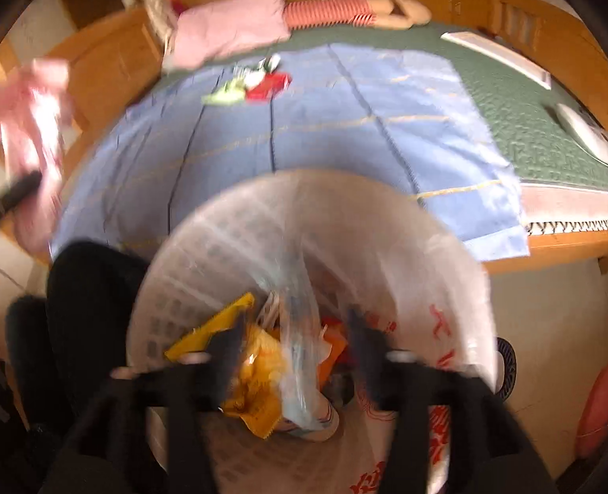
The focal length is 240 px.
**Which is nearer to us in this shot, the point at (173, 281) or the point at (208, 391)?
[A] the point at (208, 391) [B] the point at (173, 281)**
[A] the point at (208, 391)

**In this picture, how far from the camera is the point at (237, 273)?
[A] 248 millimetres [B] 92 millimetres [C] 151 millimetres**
[A] 248 millimetres

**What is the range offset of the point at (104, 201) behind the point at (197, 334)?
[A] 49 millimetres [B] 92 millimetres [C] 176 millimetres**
[C] 176 millimetres

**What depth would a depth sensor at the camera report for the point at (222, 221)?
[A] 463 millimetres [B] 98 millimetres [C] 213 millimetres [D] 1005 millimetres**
[C] 213 millimetres

